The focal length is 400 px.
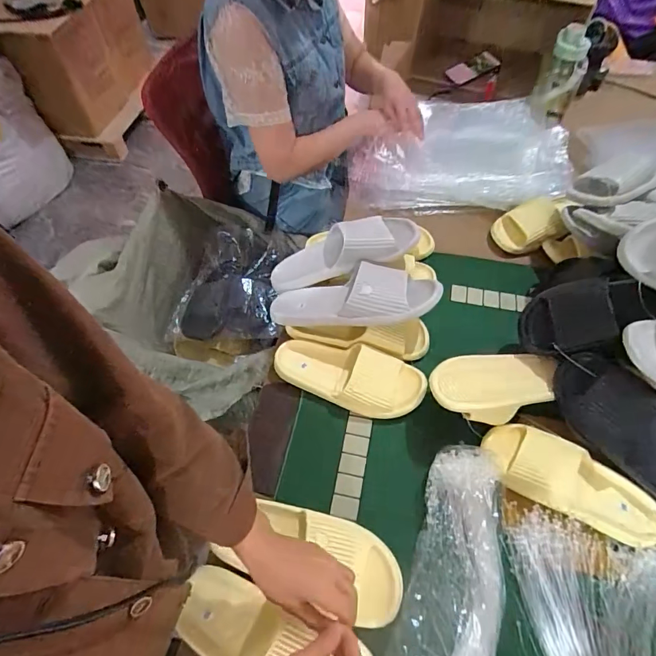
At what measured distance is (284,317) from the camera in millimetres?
686

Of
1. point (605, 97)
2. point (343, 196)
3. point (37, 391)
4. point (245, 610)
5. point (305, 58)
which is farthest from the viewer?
point (605, 97)

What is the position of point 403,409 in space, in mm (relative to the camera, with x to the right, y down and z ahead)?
(121, 130, 648)

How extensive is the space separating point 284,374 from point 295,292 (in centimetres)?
15.4

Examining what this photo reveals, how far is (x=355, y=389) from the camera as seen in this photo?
25.35 inches

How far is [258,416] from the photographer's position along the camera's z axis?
2.282 feet

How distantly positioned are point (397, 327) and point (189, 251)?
63.8 cm

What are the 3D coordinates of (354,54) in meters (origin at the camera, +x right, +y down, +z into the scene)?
(0.068, -0.700, 1.037)

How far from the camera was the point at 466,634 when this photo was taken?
503 millimetres

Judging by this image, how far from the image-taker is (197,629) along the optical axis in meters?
0.508

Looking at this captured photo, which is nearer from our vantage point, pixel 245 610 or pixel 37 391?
pixel 37 391

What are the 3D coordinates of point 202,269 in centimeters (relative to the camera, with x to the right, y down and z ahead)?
(-33.3, -15.5, 107.4)

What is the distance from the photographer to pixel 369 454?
2.109 feet

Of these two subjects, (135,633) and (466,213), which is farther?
(466,213)

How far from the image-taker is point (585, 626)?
511 millimetres

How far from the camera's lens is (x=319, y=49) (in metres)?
0.951

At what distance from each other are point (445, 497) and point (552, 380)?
27.0 cm

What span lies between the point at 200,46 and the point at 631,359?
1.012m

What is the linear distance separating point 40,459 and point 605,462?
70.2 cm

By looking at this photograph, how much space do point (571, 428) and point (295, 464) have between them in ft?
1.439

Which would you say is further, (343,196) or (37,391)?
(343,196)

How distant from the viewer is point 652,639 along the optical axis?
511 mm

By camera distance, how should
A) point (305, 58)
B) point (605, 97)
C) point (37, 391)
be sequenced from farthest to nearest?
point (605, 97) → point (305, 58) → point (37, 391)
